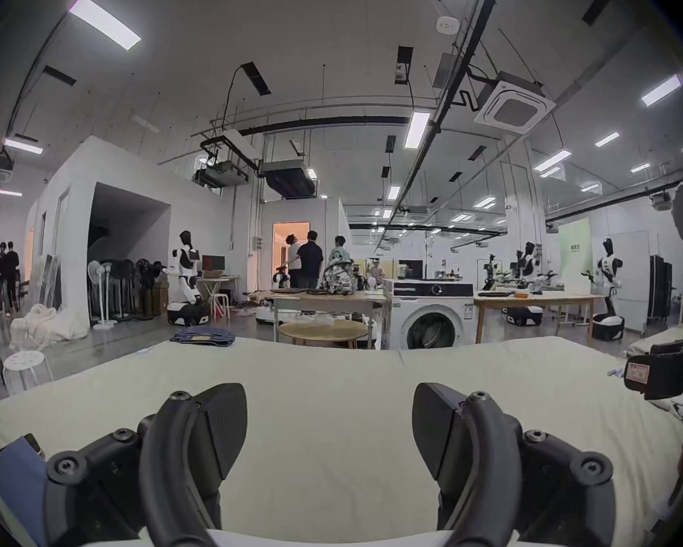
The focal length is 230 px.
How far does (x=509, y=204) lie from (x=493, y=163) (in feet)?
4.350

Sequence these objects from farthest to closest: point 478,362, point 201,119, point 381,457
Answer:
point 201,119
point 478,362
point 381,457

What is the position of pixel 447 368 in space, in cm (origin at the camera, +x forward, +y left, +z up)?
(71.5, -37.9, -33.2)

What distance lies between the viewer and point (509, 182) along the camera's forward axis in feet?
17.803

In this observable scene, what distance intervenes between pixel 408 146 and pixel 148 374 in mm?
4931

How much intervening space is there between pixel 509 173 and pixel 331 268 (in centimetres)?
698.5

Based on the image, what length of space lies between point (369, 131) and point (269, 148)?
304.8 cm

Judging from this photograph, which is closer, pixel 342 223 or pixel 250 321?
pixel 250 321

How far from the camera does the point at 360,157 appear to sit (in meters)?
7.657

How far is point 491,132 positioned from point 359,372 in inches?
306.08

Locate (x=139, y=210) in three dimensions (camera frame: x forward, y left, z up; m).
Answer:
(3.758, 4.598, 1.505)

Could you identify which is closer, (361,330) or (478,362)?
(478,362)

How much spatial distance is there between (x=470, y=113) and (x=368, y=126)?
2958 millimetres

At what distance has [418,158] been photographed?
493.2cm

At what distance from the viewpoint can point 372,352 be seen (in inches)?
36.02

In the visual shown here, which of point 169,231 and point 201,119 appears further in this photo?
point 201,119

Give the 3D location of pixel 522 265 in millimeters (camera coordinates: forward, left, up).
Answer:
(3594, -3548, 185)

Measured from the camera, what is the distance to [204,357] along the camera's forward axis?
68.0 centimetres

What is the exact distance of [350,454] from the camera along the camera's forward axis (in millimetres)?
329

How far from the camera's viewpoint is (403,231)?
8.230 metres

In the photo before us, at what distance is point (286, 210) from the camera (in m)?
6.502

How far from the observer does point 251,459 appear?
284 mm

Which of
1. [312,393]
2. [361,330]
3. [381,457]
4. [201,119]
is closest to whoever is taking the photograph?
[381,457]
